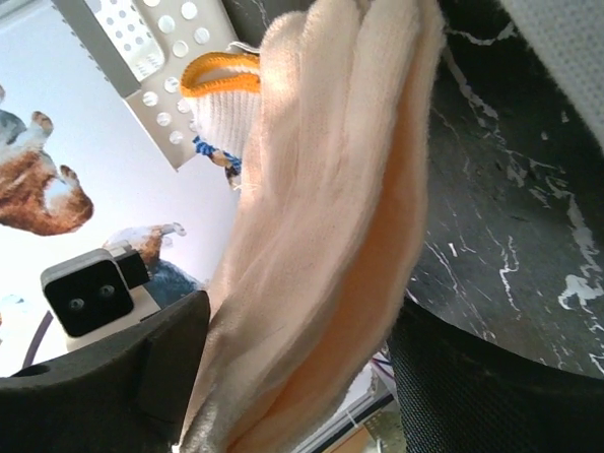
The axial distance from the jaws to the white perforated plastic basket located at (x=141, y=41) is 15 cm.
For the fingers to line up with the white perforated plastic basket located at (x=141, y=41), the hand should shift 9 cm left.
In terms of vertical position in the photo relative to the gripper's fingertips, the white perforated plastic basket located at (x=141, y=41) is further up.
